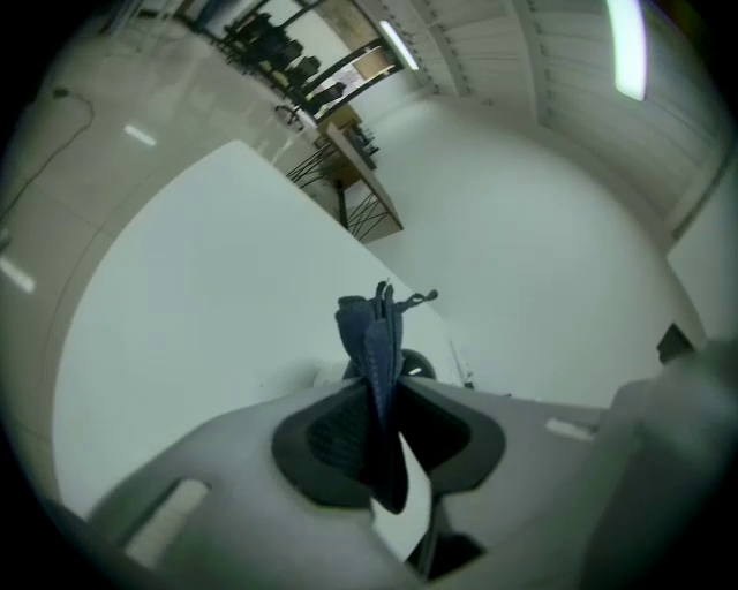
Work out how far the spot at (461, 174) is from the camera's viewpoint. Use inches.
54.7 in
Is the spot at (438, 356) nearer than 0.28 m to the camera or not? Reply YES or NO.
NO
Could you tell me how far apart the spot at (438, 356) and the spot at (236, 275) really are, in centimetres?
61.6 cm
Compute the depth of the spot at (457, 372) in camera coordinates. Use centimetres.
71.0 cm
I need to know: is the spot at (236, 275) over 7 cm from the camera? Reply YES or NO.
YES
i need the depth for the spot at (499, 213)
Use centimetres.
108.9 cm
